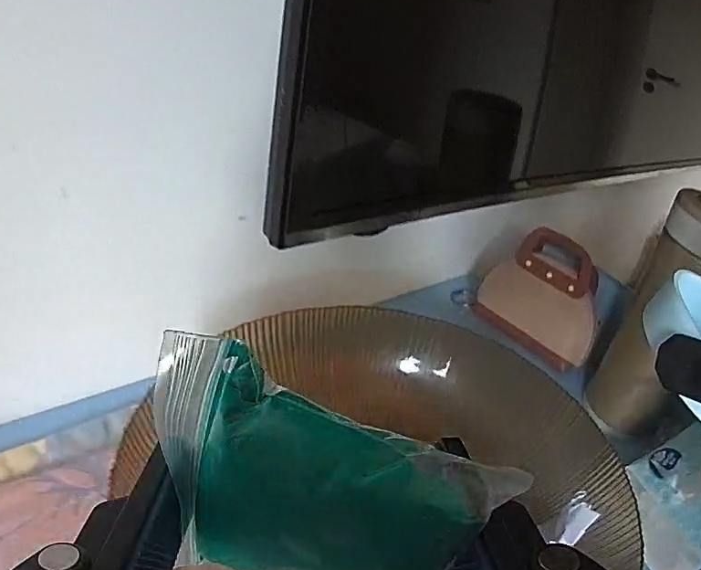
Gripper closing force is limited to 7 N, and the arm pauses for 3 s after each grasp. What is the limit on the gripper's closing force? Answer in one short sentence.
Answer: The closing force is limited to 7 N.
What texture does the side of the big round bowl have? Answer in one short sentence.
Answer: It has fine ridges running around its side like ribs.
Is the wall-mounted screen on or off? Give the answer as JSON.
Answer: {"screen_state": "off"}
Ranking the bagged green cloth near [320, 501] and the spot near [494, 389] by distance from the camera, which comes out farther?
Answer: the spot near [494, 389]
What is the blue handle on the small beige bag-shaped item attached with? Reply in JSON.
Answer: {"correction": "The handle on the beige bag-shaped item is reddish-brown, not blue.", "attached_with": "It has small light-coloured dots along it that look like studs, but how it is attached isn't certain."}
